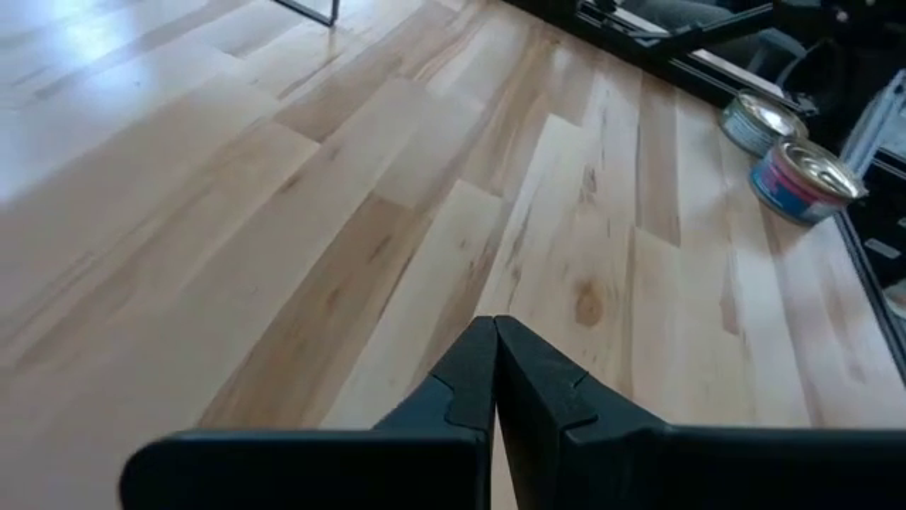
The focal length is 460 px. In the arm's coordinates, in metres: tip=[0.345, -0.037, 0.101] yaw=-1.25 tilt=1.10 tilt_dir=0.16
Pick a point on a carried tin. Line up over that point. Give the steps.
Carried tin: pixel (807, 184)
Going straight down, the gripper lands at: (396, 476)
Offset right in the picture ≈ 0.346 m
Offset up in the picture ≈ 0.265 m
Picture right, in the arm's axes = (cos(yaw), sin(yaw)) = (cos(-1.25), sin(-1.25)) = (0.315, -0.949)
Picture up, in the arm's axes = (-sin(yaw), cos(yaw)) = (0.949, 0.315)
Move = offset right · picture right + offset up · picture up = 0.346 · (0.315, -0.949) + 0.265 · (0.949, 0.315) = (0.360, -0.245) m
Target = tip + move = (0.345, -0.037) + (0.360, -0.245) = (0.705, -0.282) m
Distance to move = √(0.360² + (-0.245)²) = 0.435 m
Already lined up (within 0.02 m)? 0.435 ≥ 0.02, so no
